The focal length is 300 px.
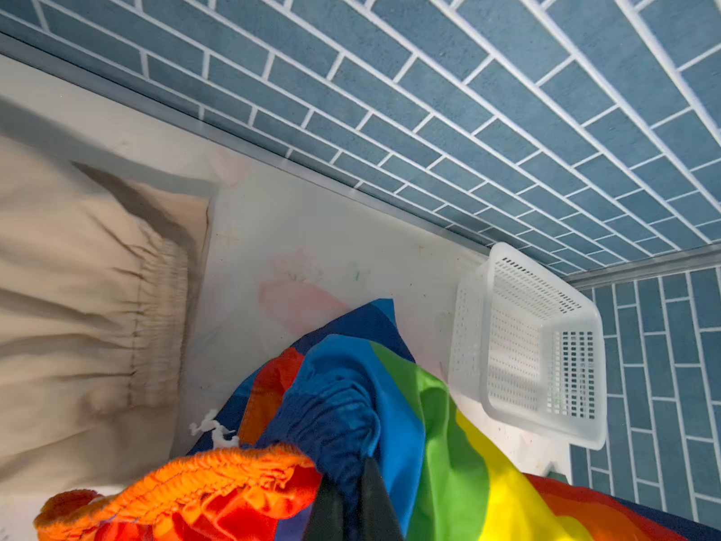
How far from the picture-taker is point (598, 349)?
616 millimetres

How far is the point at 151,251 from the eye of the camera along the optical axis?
32.6cm

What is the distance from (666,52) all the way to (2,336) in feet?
2.049

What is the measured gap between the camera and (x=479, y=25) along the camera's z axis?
286 millimetres

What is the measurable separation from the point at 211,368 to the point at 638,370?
84.4 centimetres

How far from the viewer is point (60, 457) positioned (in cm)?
26.1

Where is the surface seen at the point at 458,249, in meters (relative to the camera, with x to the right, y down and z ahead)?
(0.200, -0.036, 0.634)

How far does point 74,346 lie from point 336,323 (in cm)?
28.6

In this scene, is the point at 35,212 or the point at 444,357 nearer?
the point at 35,212

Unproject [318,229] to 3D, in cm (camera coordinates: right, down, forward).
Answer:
(-6.6, -5.6, 46.8)

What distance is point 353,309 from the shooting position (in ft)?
1.544

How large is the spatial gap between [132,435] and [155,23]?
0.387 m

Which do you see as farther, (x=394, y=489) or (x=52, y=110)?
(x=52, y=110)

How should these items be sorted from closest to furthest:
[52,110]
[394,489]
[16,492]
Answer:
1. [394,489]
2. [16,492]
3. [52,110]

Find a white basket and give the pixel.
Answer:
[536, 336]

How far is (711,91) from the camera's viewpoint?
330 millimetres

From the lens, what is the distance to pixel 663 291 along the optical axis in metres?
0.661

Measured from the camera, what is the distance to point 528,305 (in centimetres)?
66.9
